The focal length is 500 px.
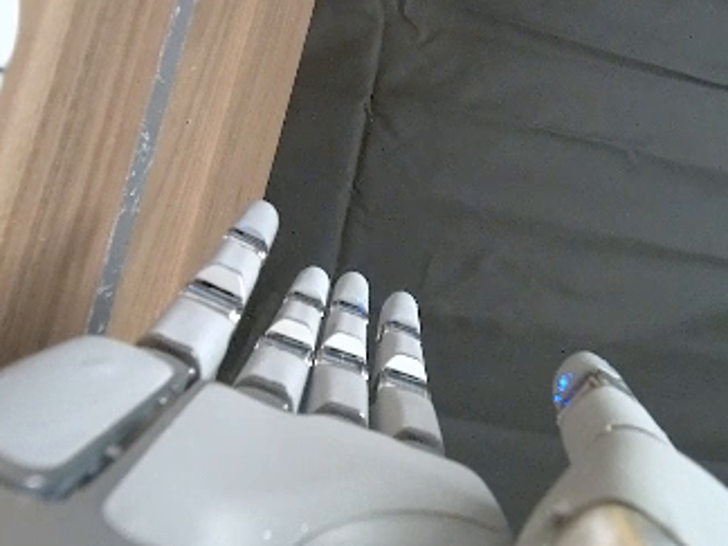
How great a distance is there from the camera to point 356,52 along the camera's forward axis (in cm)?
52.0

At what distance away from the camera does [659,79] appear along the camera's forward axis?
21.01 inches

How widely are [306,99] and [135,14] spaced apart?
0.32 m

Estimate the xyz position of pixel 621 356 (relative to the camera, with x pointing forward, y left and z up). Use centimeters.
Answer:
(51.7, -27.4, -8.2)

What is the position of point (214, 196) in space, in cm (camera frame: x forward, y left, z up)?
(35.5, 10.3, 4.8)

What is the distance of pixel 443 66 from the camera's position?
524mm

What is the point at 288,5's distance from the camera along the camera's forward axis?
1.418 feet

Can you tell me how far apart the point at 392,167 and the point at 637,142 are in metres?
0.26

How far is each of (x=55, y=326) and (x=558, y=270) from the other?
45.6cm

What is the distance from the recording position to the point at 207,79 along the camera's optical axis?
296 mm

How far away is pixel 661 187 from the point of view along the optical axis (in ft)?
1.73

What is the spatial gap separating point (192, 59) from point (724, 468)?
0.62 m

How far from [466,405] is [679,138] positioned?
0.35m

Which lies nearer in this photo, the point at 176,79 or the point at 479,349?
the point at 176,79

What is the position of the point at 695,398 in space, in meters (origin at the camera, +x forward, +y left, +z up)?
(0.519, -0.357, -0.126)

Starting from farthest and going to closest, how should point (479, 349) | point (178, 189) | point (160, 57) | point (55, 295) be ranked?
point (479, 349) → point (178, 189) → point (160, 57) → point (55, 295)

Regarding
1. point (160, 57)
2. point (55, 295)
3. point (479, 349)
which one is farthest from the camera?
point (479, 349)

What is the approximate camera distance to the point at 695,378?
520 millimetres

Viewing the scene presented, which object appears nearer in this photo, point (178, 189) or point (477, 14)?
point (178, 189)

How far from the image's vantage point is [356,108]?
517 millimetres

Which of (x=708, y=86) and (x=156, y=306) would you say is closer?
(x=156, y=306)

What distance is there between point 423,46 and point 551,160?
6.79 inches

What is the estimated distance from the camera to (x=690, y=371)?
1.706 feet
